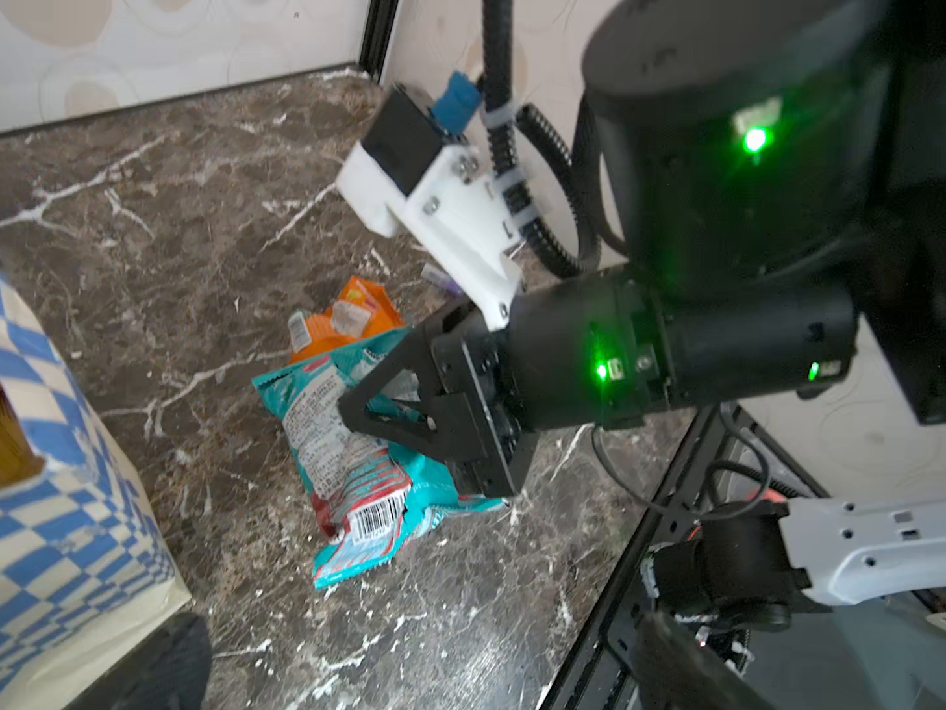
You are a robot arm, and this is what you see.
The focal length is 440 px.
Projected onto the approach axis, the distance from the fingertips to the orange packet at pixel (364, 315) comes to 334 millimetres.
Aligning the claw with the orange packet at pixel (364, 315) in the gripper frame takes 54 millimetres to the left and 41 millimetres down.
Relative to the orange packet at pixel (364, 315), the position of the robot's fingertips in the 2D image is lower.
